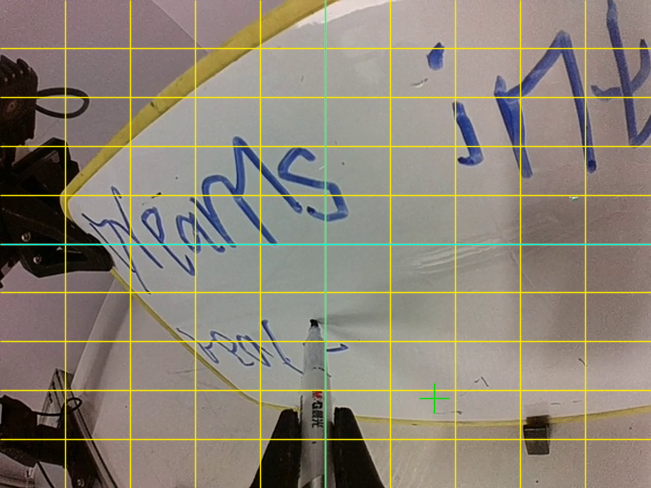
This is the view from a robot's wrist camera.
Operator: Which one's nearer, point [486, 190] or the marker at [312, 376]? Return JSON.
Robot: {"estimate": "point [486, 190]"}
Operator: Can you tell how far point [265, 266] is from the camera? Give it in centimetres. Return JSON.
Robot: {"estimate_cm": 13.7}
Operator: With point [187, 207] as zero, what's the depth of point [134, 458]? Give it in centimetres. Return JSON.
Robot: {"estimate_cm": 22.1}
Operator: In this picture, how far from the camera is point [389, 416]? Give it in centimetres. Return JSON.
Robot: {"estimate_cm": 19.8}
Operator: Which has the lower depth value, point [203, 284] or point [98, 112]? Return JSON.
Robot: {"estimate": "point [203, 284]"}
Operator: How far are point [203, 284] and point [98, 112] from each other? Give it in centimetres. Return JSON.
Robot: {"estimate_cm": 59.9}
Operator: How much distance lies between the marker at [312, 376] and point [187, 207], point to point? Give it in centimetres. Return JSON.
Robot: {"estimate_cm": 7.8}
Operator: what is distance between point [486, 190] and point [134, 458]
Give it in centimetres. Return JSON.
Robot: {"estimate_cm": 47.7}
